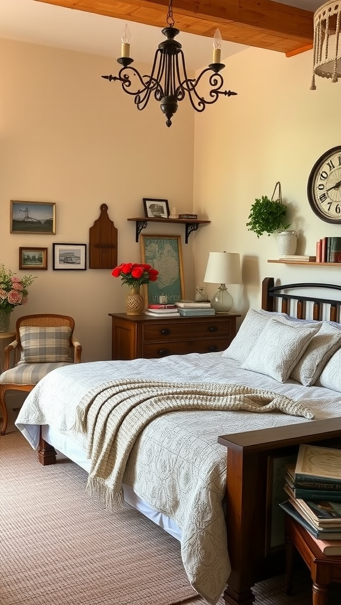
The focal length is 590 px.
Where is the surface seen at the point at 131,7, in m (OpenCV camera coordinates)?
(-0.23, -1.76, 3.51)

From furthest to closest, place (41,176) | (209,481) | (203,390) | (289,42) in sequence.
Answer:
(41,176), (289,42), (203,390), (209,481)

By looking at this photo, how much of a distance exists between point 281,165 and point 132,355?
186 centimetres

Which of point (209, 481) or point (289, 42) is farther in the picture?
point (289, 42)

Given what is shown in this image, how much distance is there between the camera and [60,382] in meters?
3.40

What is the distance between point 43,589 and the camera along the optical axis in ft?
7.73

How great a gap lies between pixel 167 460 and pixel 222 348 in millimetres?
2667

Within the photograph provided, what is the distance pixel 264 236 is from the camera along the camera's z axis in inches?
184

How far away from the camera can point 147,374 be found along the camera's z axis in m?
3.41

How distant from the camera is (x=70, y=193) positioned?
495 centimetres

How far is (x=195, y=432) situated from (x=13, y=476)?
1.65 metres

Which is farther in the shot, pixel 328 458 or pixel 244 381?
pixel 244 381

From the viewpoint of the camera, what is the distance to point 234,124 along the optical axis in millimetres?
4980

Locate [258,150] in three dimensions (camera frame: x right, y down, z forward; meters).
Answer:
(0.70, -1.21, 4.71)

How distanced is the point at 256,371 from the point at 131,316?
149 centimetres

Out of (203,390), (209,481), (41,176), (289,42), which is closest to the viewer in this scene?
(209,481)

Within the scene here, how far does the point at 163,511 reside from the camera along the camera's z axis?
7.89 ft

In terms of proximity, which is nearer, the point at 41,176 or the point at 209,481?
the point at 209,481

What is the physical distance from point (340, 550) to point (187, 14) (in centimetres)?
308

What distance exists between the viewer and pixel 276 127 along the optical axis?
450cm

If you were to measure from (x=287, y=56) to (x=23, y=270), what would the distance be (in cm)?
262

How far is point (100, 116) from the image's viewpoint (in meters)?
5.04

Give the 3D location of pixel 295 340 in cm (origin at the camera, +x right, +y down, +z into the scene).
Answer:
(73, 22, 345)
